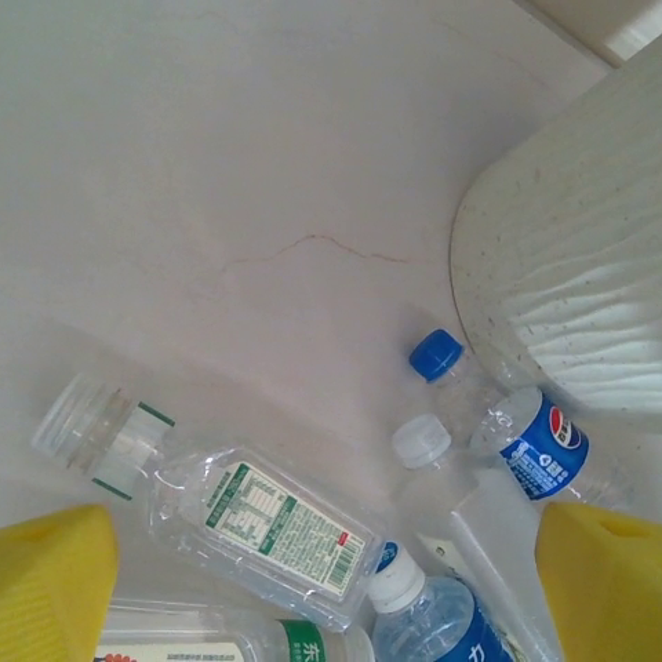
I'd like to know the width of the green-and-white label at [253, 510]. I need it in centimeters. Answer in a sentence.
Width-wise, the green-and-white label at [253, 510] comes in at 2.7 cm.
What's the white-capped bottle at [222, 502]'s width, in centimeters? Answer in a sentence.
Width-wise, the white-capped bottle at [222, 502] comes in at 5.0 cm.
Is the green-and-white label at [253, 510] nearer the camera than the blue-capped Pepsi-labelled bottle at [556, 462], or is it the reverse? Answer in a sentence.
Of the green-and-white label at [253, 510] and the blue-capped Pepsi-labelled bottle at [556, 462], the one in front from the camera's view is the green-and-white label.
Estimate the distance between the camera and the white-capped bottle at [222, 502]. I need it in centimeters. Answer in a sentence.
The scene depth at the white-capped bottle at [222, 502] is 22.8 cm.
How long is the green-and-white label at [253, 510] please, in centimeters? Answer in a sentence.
The maximum extent of the green-and-white label at [253, 510] is roughly 7.4 cm.
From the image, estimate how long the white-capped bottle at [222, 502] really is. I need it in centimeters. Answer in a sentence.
At its longest, the white-capped bottle at [222, 502] measures roughly 15.5 cm.
